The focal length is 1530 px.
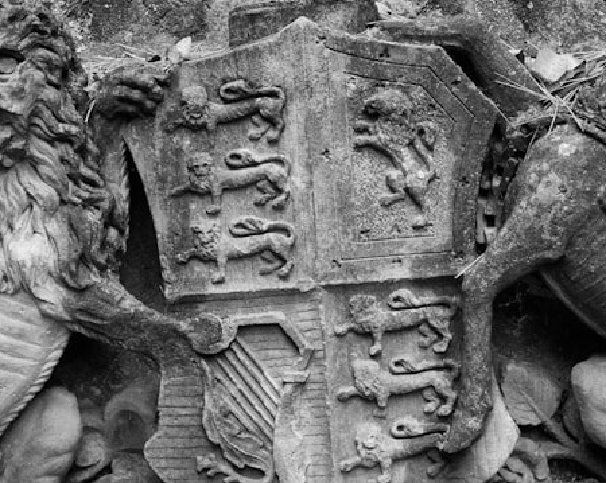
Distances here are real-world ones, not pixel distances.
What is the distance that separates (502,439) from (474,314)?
273 millimetres

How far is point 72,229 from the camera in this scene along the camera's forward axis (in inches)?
125

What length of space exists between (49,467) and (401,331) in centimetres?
81

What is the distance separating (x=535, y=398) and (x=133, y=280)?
93 centimetres

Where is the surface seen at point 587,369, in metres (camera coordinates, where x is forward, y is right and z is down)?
(3.30, 0.62, 0.28)

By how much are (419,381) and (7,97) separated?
1.03 metres

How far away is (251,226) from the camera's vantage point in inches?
126

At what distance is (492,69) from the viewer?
3374 millimetres

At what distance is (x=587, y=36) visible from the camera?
11.9ft

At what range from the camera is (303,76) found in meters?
3.22

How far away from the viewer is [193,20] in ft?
11.8

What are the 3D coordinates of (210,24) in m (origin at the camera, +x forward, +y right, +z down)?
(3.54, -0.21, -0.50)

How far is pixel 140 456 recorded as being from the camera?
3361 mm

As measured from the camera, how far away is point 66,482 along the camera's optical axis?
3346mm

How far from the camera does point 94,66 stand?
345 centimetres

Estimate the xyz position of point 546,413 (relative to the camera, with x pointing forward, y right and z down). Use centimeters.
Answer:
(337, 54, 38)

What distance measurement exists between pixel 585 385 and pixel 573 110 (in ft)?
1.94

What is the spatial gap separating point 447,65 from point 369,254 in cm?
45
